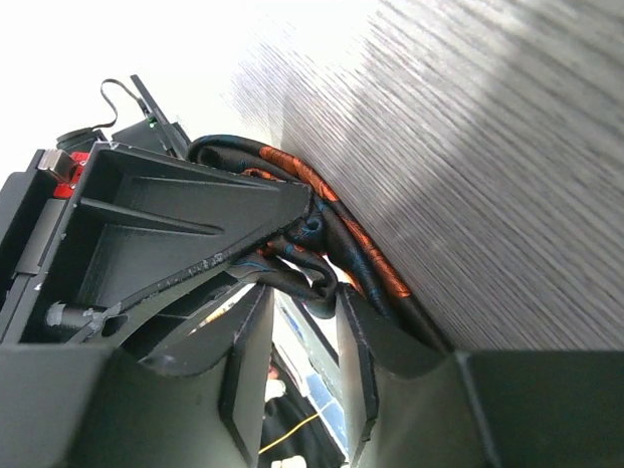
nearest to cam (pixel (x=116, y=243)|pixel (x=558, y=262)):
pixel (x=558, y=262)
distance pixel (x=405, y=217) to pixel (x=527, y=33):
5.9 cm
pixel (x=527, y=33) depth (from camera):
5.3 cm
